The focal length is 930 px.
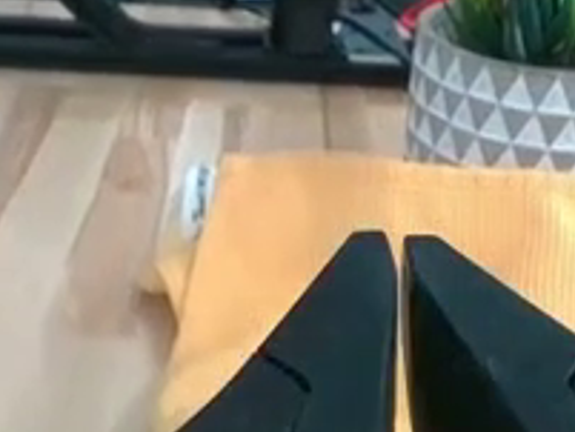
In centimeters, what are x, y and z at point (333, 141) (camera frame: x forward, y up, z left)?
(63.3, 5.2, -3.2)

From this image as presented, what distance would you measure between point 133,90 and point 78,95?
1.61 inches

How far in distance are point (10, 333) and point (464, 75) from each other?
0.24m

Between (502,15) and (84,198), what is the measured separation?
0.853 feet

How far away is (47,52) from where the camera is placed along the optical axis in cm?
71.7

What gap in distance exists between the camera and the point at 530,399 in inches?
2.73

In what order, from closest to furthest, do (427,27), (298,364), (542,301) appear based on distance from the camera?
1. (298,364)
2. (542,301)
3. (427,27)

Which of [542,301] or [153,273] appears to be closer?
[542,301]

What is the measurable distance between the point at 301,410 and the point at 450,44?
39.5 cm

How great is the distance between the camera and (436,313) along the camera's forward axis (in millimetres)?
90

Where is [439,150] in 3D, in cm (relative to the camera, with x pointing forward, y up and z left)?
(45.7, 3.3, -7.5)

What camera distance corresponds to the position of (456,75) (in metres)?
0.44

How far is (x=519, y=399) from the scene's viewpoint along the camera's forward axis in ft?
0.23

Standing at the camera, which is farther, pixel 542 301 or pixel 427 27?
pixel 427 27

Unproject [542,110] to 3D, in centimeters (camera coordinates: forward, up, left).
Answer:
(41.8, 4.9, -11.6)

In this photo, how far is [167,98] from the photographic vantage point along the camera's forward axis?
685 mm

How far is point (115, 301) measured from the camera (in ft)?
1.50

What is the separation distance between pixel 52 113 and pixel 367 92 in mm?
236

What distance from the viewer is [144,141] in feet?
2.03

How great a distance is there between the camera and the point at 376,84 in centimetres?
72.4

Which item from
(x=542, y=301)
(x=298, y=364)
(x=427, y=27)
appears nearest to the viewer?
(x=298, y=364)

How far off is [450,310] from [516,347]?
1.0 centimetres
